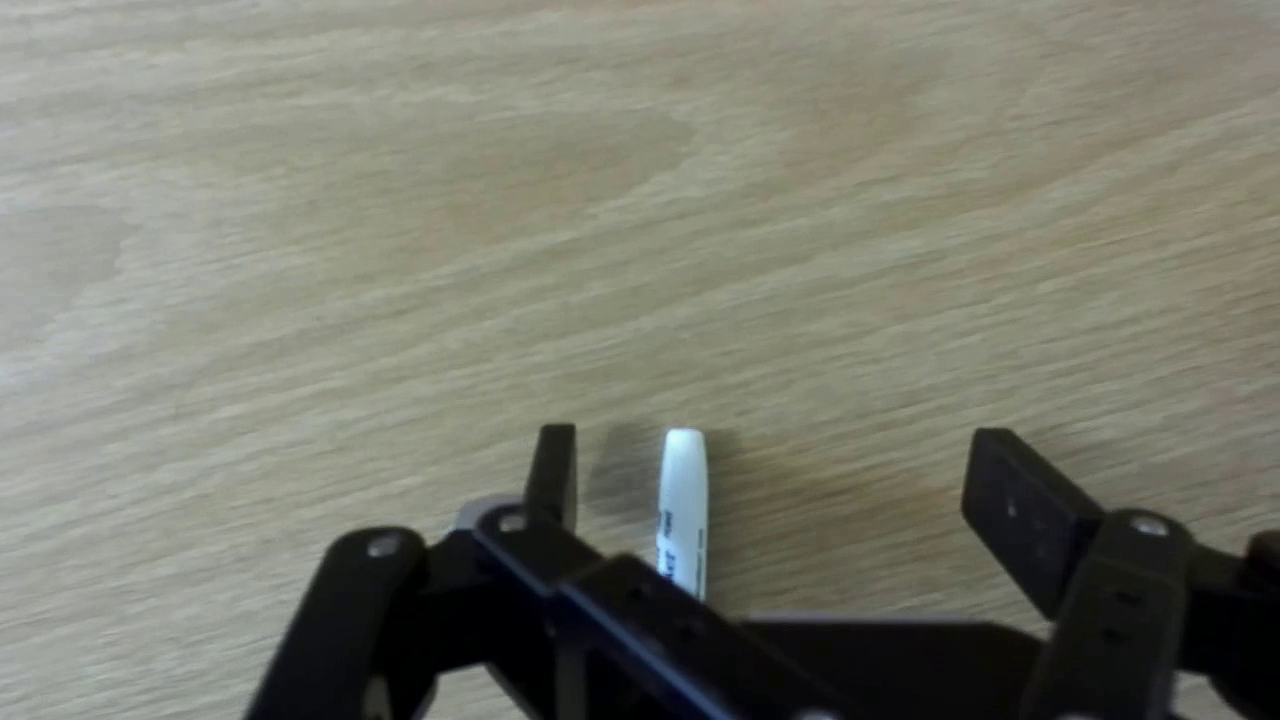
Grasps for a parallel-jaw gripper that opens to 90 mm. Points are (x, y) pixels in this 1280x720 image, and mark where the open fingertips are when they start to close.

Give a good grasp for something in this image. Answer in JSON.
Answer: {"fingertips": [[612, 500], [750, 502]]}

